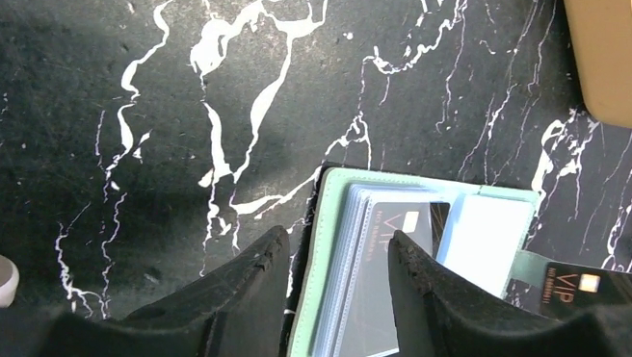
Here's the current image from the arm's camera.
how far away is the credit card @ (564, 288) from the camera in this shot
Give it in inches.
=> 9.7 in
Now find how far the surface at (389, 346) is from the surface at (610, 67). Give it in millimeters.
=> 197 mm
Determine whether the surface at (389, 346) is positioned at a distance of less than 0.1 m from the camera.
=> no
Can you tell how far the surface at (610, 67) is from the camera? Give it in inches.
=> 8.7 in
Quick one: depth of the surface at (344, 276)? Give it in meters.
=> 0.190 m
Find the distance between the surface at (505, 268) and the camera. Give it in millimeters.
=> 261 mm
